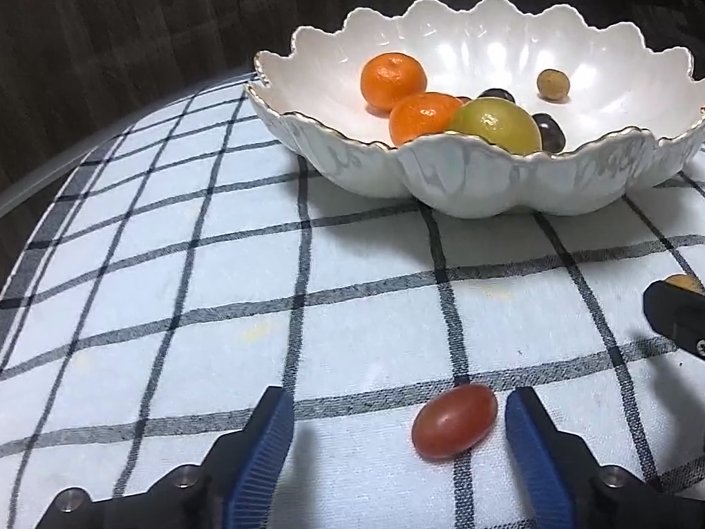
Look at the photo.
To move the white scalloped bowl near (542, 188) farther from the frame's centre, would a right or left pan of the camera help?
Left.
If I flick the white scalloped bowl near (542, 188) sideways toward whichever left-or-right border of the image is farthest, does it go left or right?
Left.
